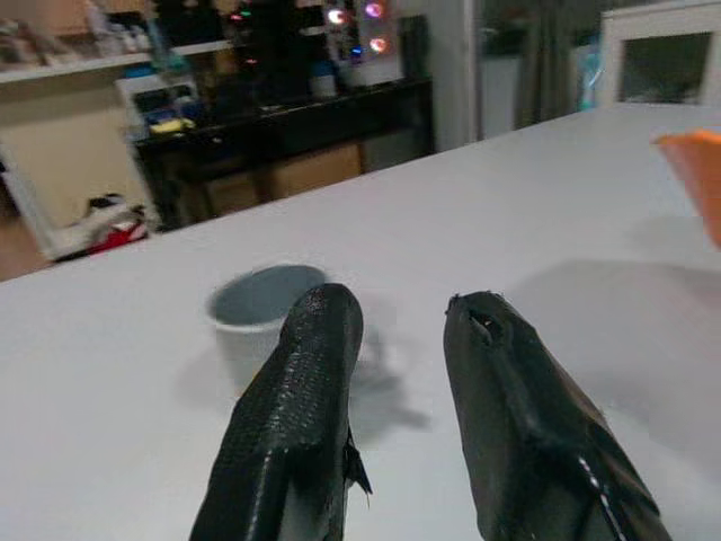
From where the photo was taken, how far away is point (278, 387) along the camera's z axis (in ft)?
0.21

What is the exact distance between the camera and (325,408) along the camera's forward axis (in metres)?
0.06

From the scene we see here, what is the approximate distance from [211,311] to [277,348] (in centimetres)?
22.2

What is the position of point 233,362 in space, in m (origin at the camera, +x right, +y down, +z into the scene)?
(-0.078, 0.055, 0.281)

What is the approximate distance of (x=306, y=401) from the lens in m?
0.06

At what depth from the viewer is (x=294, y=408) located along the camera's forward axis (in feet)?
0.20

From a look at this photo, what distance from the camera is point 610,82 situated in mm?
1215

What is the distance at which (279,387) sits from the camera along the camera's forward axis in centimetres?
6.4

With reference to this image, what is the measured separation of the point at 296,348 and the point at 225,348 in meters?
0.22

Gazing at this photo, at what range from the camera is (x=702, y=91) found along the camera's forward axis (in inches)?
41.47

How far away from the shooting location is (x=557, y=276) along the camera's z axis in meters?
0.40

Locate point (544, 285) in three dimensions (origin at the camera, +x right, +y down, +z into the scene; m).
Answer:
(0.154, 0.012, 0.388)

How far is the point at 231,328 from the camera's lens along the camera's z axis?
0.27 meters

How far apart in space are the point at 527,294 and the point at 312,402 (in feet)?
1.14

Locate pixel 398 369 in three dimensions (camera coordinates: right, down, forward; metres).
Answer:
(0.025, 0.068, 0.321)
